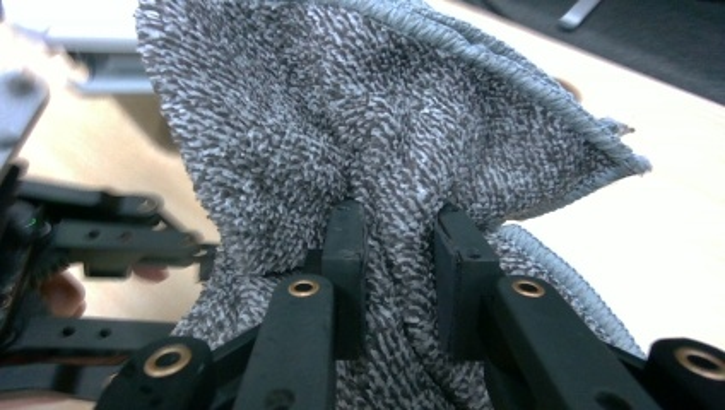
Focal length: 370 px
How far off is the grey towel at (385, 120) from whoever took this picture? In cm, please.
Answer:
Around 9.0 cm.
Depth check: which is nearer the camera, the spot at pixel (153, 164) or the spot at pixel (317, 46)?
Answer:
The spot at pixel (317, 46).
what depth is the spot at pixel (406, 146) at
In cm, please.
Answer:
Around 9.0 cm.
